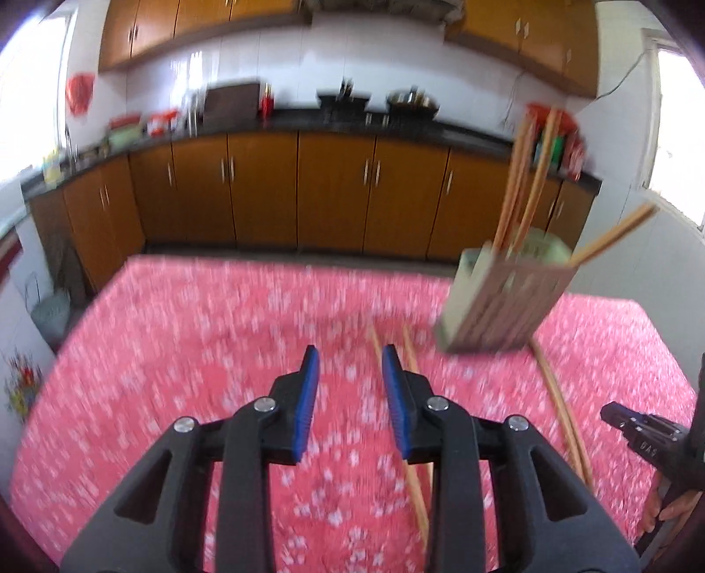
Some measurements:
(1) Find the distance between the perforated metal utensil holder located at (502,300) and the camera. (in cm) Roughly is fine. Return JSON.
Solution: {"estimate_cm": 24}
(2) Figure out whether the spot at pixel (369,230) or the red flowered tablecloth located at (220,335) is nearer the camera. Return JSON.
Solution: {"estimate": "red flowered tablecloth located at (220,335)"}
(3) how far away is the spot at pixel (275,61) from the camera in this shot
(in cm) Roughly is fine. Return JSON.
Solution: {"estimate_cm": 130}
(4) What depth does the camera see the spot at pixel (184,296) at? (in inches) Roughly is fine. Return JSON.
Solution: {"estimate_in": 13}
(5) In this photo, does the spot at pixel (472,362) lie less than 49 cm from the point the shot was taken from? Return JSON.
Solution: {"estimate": true}
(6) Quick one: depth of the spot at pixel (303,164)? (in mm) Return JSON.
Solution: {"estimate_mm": 1258}
